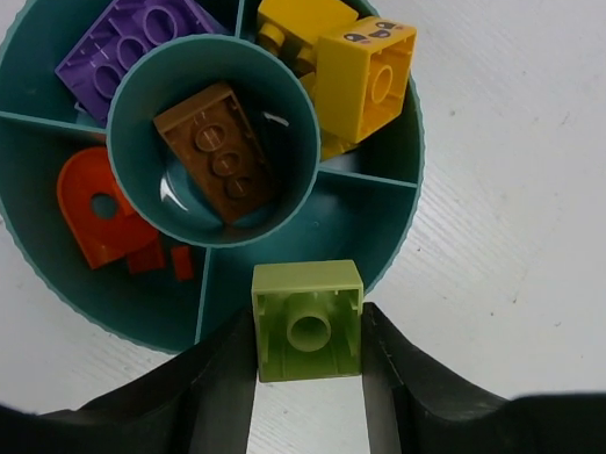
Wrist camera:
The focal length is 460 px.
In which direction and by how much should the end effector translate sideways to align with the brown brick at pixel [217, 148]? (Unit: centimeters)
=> 3.8 to the left
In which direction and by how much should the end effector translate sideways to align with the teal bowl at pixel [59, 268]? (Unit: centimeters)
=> 9.1 to the left
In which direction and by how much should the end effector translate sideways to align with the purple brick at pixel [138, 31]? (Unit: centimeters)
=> 6.2 to the left
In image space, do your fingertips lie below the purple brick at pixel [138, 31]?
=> yes
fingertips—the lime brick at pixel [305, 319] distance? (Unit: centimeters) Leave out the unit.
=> 0.6
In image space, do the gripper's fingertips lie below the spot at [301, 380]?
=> no
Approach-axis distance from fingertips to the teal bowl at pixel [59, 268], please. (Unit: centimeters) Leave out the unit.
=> 2.1
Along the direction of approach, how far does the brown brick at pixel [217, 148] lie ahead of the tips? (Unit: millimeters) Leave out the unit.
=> 70
